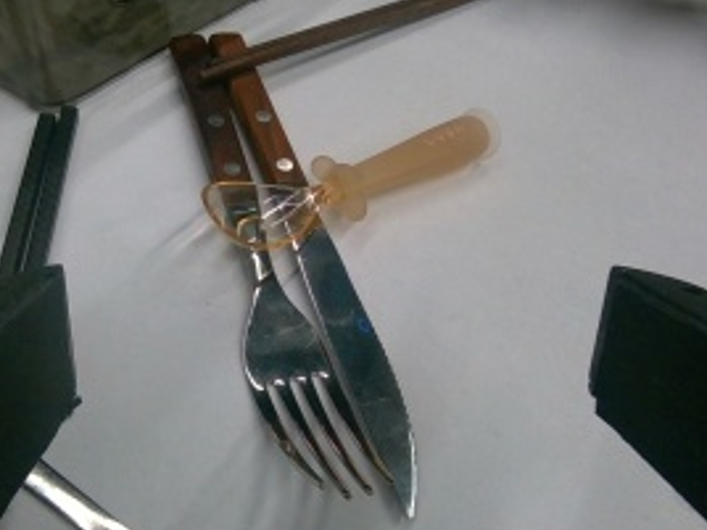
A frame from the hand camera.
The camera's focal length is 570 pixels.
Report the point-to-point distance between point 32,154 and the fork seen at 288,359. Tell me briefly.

Best guess: 4.5in.

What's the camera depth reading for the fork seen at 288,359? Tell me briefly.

6.3in from the camera.

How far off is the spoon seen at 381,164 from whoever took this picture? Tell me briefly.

About 8.1in.

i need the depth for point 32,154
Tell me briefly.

Close to 7.2in.

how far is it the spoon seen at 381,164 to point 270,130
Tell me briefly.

Somewhere around 1.7in.

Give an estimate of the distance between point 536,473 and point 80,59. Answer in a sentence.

It's about 8.0in.

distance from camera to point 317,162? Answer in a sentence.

Point 317,162 sits about 7.8in away.

